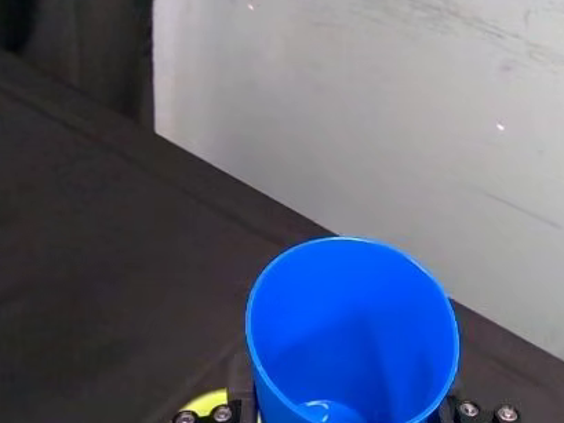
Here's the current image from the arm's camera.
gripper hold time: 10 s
Which is the far one, the blue cup seen at [350, 360] or the spot at [17, 353]? Answer in a sentence.
=> The spot at [17, 353] is the more distant one.
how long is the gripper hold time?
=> 10 s
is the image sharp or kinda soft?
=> It's a bit soft, with little fine detail in the dark areas.
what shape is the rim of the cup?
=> The rim is round.
Distance of the spot at [435, 263] from the lens? Tell me briefly.
=> Around 77 cm.
Along the viewing direction, how far away is the spot at [130, 276]? Tell me briefly.
=> Close to 43 cm.
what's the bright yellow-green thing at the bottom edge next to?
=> dark gripper parts with screws
